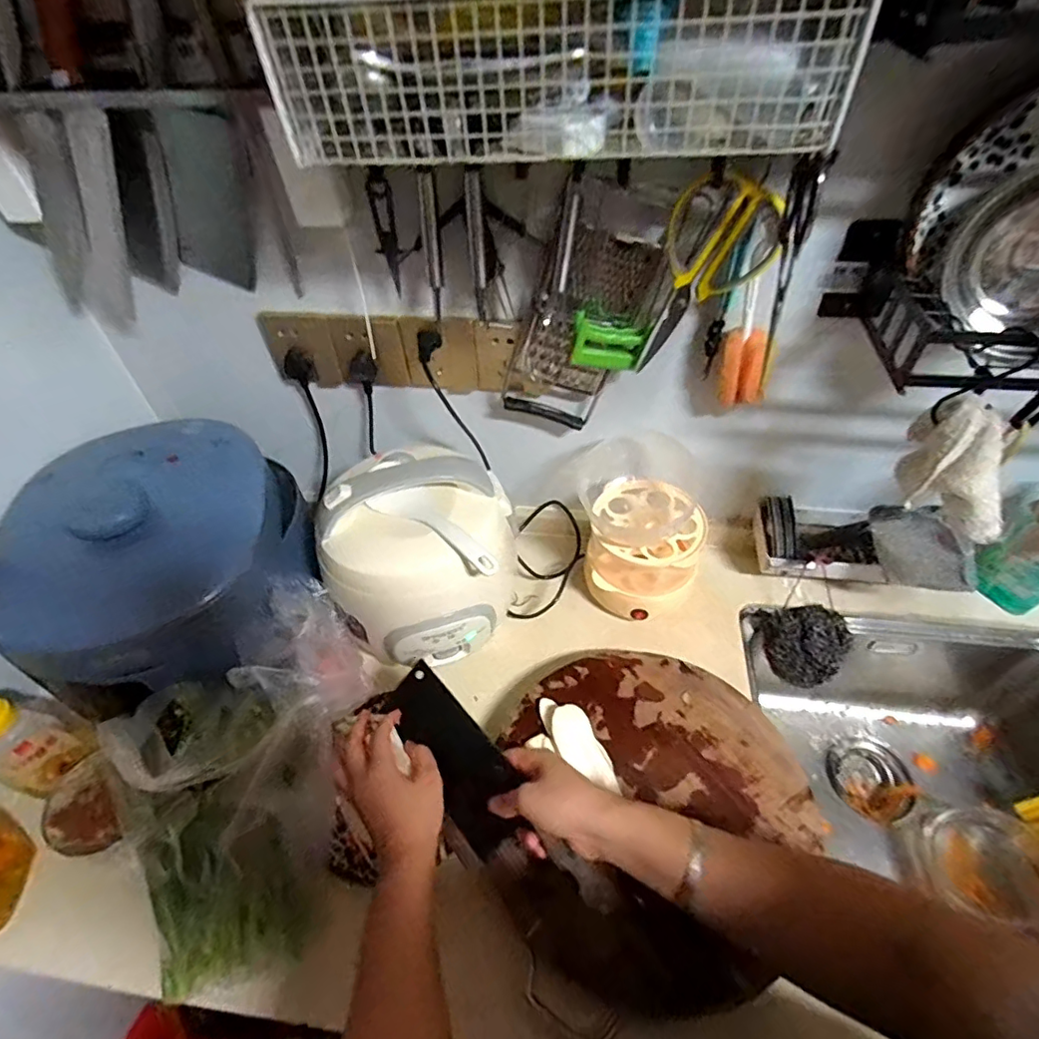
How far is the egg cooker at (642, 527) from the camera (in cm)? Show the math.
Endpoints: (642, 434), (642, 620)
Real size ≈ 24.5 cm
Size in pixels = 620 − 434 = 186 px
Focal length ≈ 560 px
Distance from the camera = focal length × real size ÷ size in pixels = 560 × 24.5 ÷ 186 = 73.8 cm
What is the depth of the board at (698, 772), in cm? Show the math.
Endpoints: (657, 655), (657, 1018)
Real size ≈ 36.6 cm
Size in pixels = 1018 − 655 = 363 px
Distance from the camera = focal length × real size ÷ size in pixels = 560 × 36.6 ÷ 363 = 56.5 cm
